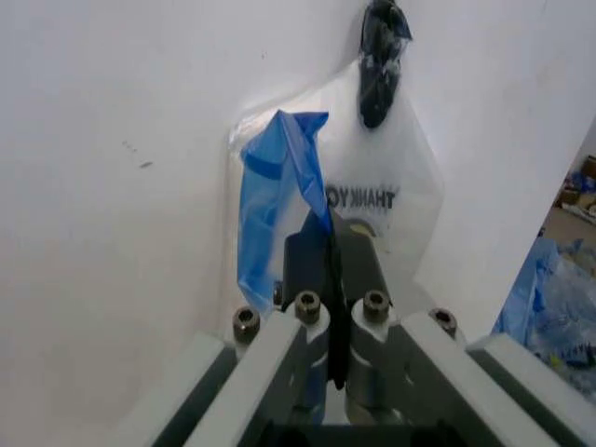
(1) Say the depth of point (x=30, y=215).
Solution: Roughly 29.6 centimeters.
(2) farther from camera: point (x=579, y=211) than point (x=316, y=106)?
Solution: Yes
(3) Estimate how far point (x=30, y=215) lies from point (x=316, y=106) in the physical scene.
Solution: 30.2 centimeters or so.
